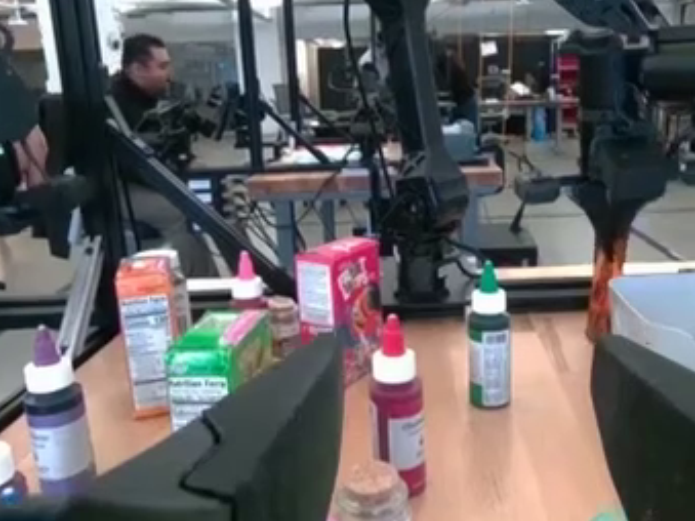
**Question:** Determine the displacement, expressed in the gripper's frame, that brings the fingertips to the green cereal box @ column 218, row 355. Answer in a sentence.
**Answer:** In the gripper's frame, the offset from the fingertips to the green cereal box @ column 218, row 355 is 12.1 cm to the left, 13.1 cm down and 23.4 cm forward.

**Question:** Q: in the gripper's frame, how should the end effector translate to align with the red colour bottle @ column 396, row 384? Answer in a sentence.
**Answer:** In the plane perpendicular to the gripper's axis, the tool must move to align with the red colour bottle @ column 396, row 384 by 2.2 cm to the left and 16.8 cm down.

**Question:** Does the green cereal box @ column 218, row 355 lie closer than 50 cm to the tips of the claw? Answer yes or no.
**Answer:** yes

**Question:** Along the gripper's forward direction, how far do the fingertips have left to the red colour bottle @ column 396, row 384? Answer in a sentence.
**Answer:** Only counting the approach direction, the red colour bottle @ column 396, row 384 is forward of the fingertip plane by 26.3 cm.

